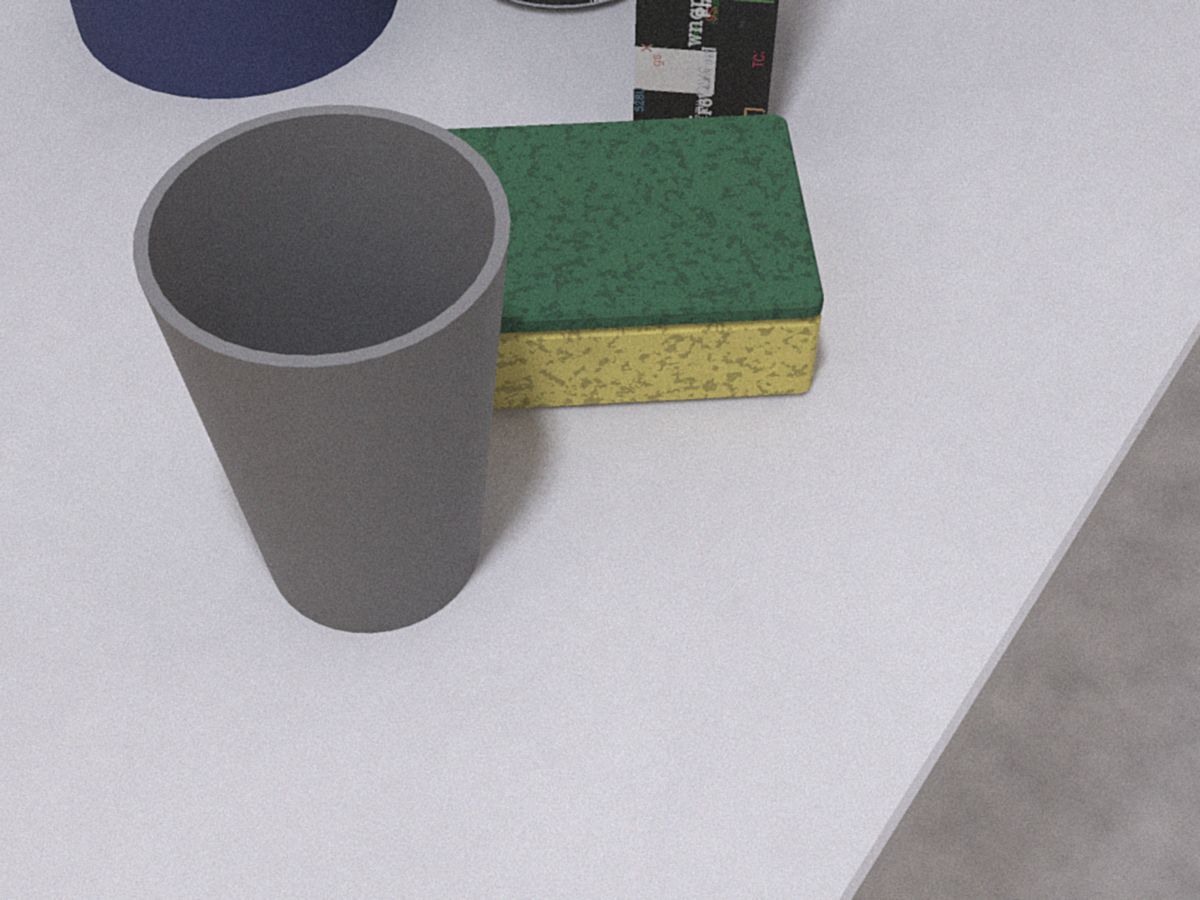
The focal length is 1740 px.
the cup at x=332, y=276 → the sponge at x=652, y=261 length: 8.9 cm
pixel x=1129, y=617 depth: 152.1 cm
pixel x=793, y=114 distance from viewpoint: 54.4 cm
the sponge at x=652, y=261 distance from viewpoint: 45.1 cm
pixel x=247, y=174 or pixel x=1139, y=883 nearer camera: pixel x=247, y=174
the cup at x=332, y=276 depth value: 40.7 cm
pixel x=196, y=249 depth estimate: 37.5 cm
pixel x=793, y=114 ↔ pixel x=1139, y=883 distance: 100.2 cm
